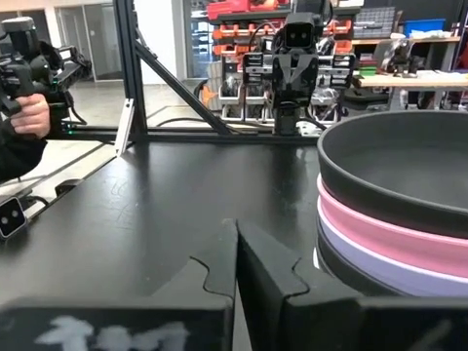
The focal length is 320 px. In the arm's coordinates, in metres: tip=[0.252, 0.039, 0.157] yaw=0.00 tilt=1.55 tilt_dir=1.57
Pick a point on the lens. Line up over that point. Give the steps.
Lens: pixel (10, 218)
Where the gripper would land: below the image
Error right in the image ≈ -0.272 m
Error up in the image ≈ 0.268 m
Image right, in the arm's axes = (cos(yaw), sin(yaw)) = (cos(0.00), sin(0.00)) = (1.000, 0.000)
Image up, in the arm's axes = (-sin(yaw), cos(yaw)) = (0.000, 1.000)
Move = error right × image right + error up × image up = -0.272 × (1.000, 0.000) + 0.268 × (0.000, 1.000) = (-0.272, 0.268) m
Goal = tip + move = (0.252, 0.039) + (-0.272, 0.268) = (-0.020, 0.307) m
Length of the move = √((-0.272)² + 0.268²) = 0.382 m
Lined up already (within 0.02 m)? 0.382 ≥ 0.02, so no
